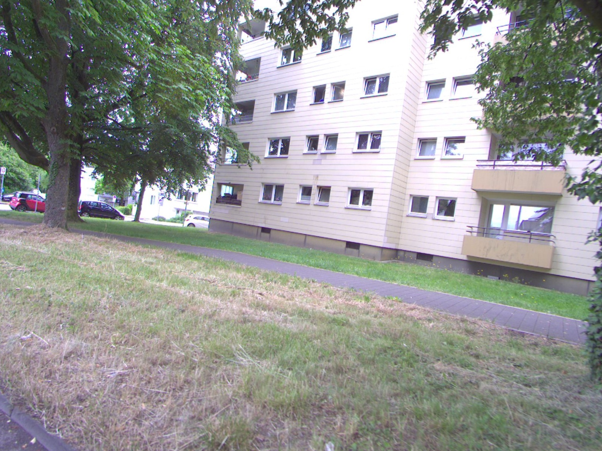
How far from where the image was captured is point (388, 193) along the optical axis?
17008 millimetres

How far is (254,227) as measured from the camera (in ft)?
74.5

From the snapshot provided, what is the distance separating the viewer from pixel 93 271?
6257mm

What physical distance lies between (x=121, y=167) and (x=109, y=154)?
14.7 feet

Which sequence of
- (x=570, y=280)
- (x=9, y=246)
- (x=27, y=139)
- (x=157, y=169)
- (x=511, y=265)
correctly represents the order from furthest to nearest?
(x=157, y=169) → (x=27, y=139) → (x=511, y=265) → (x=570, y=280) → (x=9, y=246)

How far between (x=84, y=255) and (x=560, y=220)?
15.6 m

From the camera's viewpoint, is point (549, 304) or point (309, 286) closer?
point (309, 286)

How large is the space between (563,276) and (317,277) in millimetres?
10168

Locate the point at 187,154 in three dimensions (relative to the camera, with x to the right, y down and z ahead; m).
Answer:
(-4.95, -3.00, 16.26)

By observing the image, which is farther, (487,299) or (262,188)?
(262,188)

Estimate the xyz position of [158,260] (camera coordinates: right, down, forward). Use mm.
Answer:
(-3238, 766, 8361)

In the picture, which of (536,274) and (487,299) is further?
(536,274)

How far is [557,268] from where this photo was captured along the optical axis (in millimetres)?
13921

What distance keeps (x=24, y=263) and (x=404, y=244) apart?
15164 mm

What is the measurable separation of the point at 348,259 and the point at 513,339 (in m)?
10.3

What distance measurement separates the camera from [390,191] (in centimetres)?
1696

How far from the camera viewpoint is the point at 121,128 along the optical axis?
2124 centimetres

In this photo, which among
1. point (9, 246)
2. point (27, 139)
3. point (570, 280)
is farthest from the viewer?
point (27, 139)

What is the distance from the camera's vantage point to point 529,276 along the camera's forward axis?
14475 mm

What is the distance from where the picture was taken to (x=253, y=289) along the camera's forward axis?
6.58 meters

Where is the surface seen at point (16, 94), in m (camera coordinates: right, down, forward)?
(-7.43, -3.29, 9.67)

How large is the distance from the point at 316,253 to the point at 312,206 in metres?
3.87

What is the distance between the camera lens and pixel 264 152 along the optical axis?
892 inches
